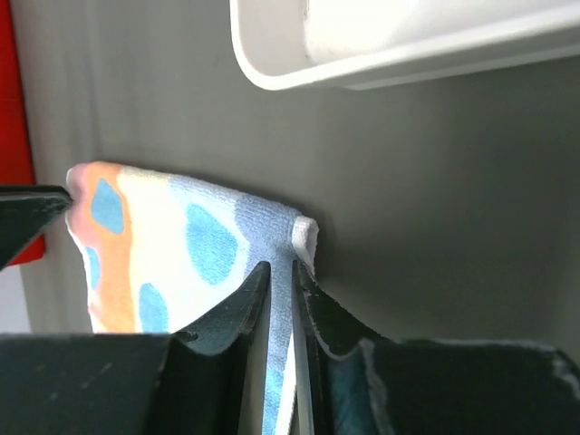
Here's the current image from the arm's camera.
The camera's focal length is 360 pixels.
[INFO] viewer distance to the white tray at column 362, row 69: 2.8 inches
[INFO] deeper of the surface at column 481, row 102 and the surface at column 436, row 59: The surface at column 481, row 102
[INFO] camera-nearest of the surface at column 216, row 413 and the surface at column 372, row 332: The surface at column 216, row 413
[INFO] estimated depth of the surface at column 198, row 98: 7.4 inches
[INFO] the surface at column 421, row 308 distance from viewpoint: 4.7 inches
